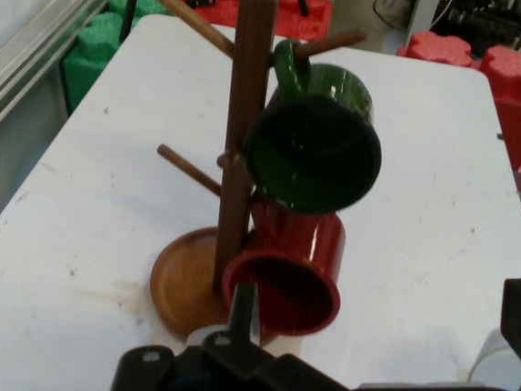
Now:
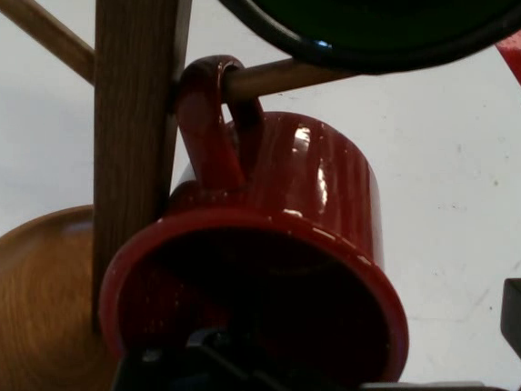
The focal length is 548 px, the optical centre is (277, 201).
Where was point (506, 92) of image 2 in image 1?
[485, 126]
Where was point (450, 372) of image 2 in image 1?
[393, 317]
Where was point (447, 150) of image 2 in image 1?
[426, 178]
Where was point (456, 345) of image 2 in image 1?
[400, 303]
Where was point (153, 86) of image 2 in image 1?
[241, 200]
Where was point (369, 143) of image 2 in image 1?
hidden
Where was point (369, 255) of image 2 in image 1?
[322, 266]
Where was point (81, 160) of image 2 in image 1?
[197, 196]
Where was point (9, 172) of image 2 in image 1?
[161, 205]
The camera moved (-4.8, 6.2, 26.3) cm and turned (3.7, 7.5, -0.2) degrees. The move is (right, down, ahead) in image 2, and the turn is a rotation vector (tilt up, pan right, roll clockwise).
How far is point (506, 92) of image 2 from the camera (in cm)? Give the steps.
Same point in image 1: (485, 126)
Lens distortion: small
Without the rotation = (485, 126) rotated by (-3.7, -7.5, 0.2) degrees = (405, 165)
Shift in x = 405 - 506 = -101 px
Pixels from centre = 405 - 277 = 128 px
Depth = (focal length * move right - pixels from centre * move ahead) / shift = (548 * (-4.8) - 128 * 26.3) / (-101) = (-2630.4 - 3366.4) / (-101) = -5996.8 / (-101) = 59.4 cm
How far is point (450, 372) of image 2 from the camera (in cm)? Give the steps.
Same point in image 1: (393, 317)
Lens distortion: small
Without the rotation = (393, 317) rotated by (-3.7, -7.5, 0.2) degrees = (320, 352)
Shift in x = 320 - 450 = -130 px
Pixels from centre = 320 - 277 = 43 px
Depth = (focal length * move right - pixels from centre * move ahead) / shift = (548 * (-4.8) - 43 * 26.3) / (-130) = (-2630.4 - 1130.9) / (-130) = -3761.3 / (-130) = 28.9 cm
